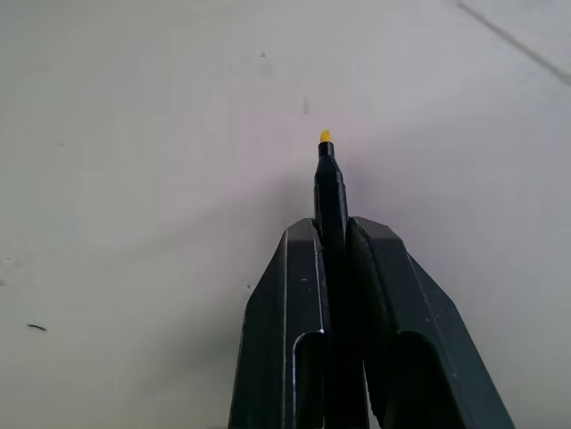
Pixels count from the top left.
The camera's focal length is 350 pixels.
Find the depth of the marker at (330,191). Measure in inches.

3.7 in

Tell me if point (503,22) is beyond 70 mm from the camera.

yes

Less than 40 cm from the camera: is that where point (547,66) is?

yes

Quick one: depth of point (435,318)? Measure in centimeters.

6.0 cm

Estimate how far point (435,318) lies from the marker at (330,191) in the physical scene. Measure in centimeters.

4.3 cm

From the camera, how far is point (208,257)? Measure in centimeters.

11.0 cm

